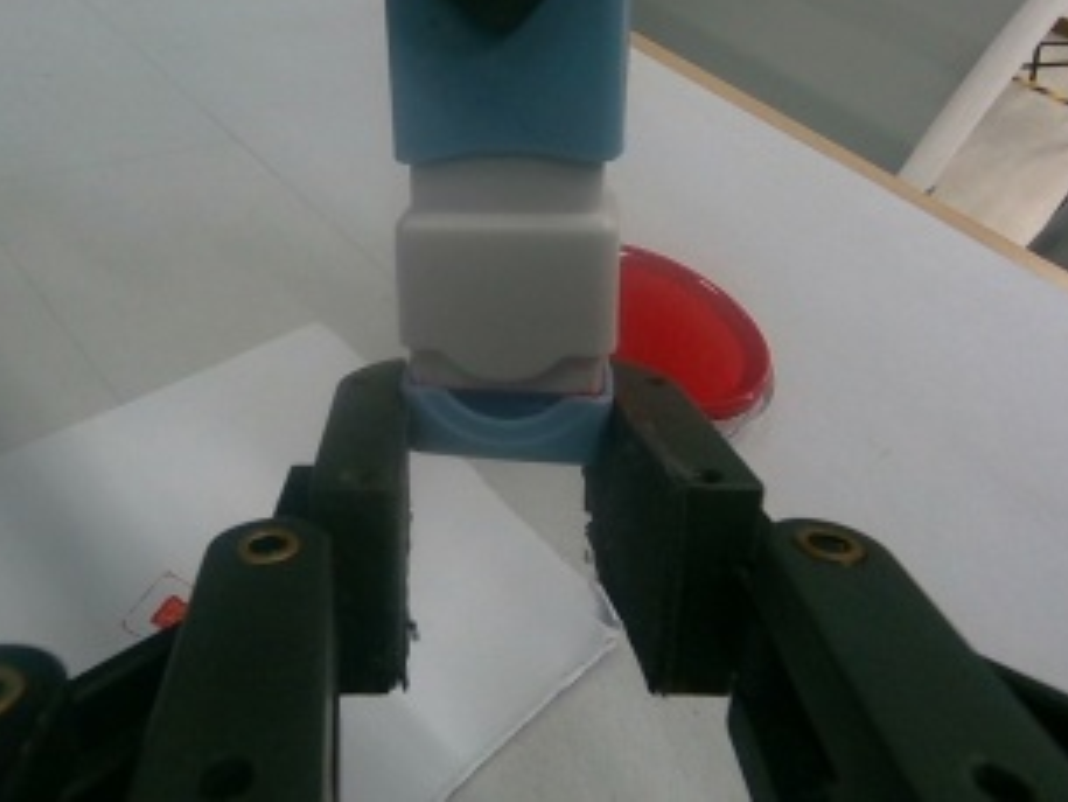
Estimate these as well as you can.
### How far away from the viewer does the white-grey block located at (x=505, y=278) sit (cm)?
8.0cm.

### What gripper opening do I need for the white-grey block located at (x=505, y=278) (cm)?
2.3cm.

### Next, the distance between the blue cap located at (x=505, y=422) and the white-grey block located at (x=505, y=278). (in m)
0.018m.

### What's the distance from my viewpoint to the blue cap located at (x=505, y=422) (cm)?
8.8cm.

